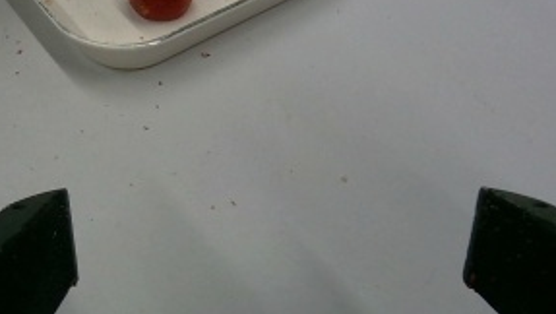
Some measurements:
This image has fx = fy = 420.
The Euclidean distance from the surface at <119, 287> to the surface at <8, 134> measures 0.073 m.
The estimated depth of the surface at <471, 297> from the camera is 0.145 m.
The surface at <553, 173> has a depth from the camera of 0.181 m.
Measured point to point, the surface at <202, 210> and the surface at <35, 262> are 0.074 m apart.
